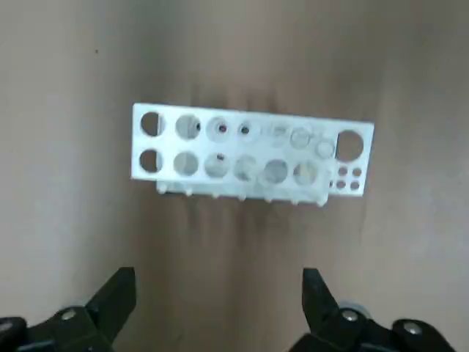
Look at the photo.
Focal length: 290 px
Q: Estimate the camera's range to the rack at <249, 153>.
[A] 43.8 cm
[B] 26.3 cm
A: B
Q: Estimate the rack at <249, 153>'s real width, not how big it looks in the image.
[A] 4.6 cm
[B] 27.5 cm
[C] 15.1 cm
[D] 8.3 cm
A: D
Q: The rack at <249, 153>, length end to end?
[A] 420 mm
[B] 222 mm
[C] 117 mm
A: B
